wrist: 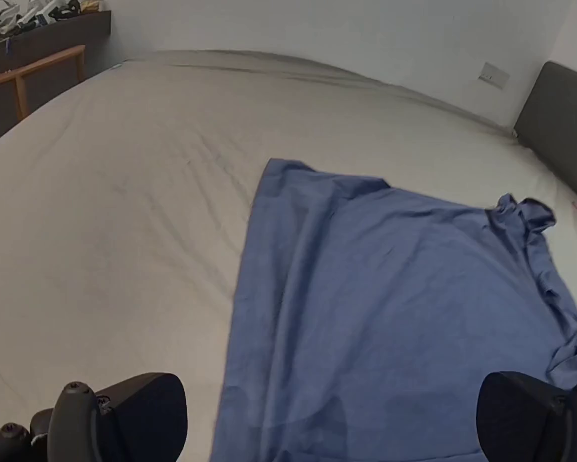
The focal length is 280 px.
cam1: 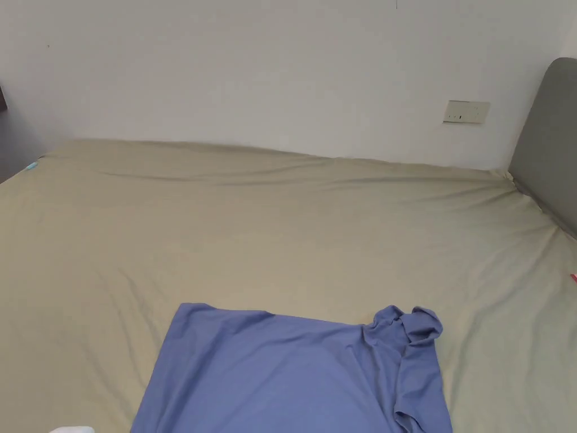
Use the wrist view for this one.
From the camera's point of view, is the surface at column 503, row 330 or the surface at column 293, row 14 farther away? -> The surface at column 293, row 14.
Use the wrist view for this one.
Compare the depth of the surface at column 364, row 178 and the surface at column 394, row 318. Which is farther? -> The surface at column 364, row 178.
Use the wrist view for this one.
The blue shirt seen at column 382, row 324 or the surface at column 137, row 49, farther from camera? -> The surface at column 137, row 49.
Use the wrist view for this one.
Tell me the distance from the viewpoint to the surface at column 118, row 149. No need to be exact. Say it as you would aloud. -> Forty-six centimetres.
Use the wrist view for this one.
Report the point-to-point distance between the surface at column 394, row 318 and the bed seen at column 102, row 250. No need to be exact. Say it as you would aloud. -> Thirty-five centimetres.
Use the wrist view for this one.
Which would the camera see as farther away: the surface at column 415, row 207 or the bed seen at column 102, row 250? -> The surface at column 415, row 207.
